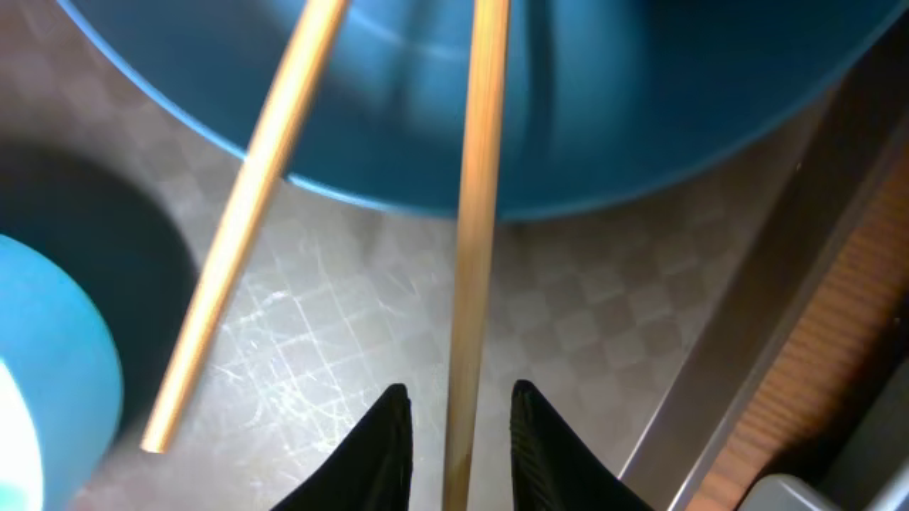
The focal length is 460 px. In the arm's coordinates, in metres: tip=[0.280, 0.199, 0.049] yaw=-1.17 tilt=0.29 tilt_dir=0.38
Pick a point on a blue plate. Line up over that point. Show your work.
Blue plate: pixel (651, 80)
Spot straight below the gripper: (449, 422)
Offset right in the picture ≈ 0.051 m
Offset up in the picture ≈ 0.076 m
Picture right, in the arm's axes = (cos(yaw), sin(yaw)) = (cos(-1.17), sin(-1.17)) = (0.390, -0.921)
Picture up, in the arm's axes = (-sin(yaw), cos(yaw)) = (0.921, 0.390)
Move = offset right · picture right + offset up · picture up = 0.051 · (0.390, -0.921) + 0.076 · (0.921, 0.390) = (0.090, -0.017) m
New position = tip + move = (0.280, 0.199) + (0.090, -0.017) = (0.370, 0.182) m
Distance to move = √(0.090² + (-0.017)²) = 0.092 m
Lined up before the move (within 0.02 m)? 0.092 ≥ 0.02, so no
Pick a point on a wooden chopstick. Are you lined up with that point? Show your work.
Wooden chopstick: pixel (304, 58)
Spot straight below the gripper: (449, 422)
Offset right in the picture ≈ -0.028 m
Offset up in the picture ≈ 0.072 m
Picture right, in the arm's axes = (cos(yaw), sin(yaw)) = (cos(-1.17), sin(-1.17)) = (0.390, -0.921)
Picture up, in the arm's axes = (-sin(yaw), cos(yaw)) = (0.921, 0.390)
Move = offset right · picture right + offset up · picture up = -0.028 · (0.390, -0.921) + 0.072 · (0.921, 0.390) = (0.055, 0.054) m
New position = tip + move = (0.280, 0.199) + (0.055, 0.054) = (0.335, 0.253) m
Distance to move = √(0.055² + 0.054²) = 0.077 m
Lined up (within 0.02 m)? 0.077 ≥ 0.02, so no
